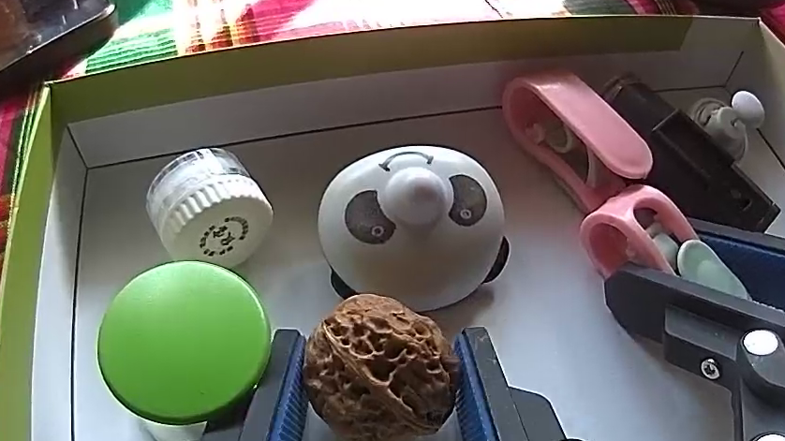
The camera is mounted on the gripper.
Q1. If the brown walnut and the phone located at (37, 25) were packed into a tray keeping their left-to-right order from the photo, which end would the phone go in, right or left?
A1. Left.

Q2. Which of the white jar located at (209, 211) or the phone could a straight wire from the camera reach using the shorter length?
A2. The white jar.

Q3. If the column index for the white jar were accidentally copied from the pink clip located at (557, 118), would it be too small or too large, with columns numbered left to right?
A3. Too large.

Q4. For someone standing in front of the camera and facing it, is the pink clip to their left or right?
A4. Left.

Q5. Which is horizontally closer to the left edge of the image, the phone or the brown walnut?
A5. The phone.

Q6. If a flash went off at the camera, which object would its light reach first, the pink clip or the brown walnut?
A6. The brown walnut.

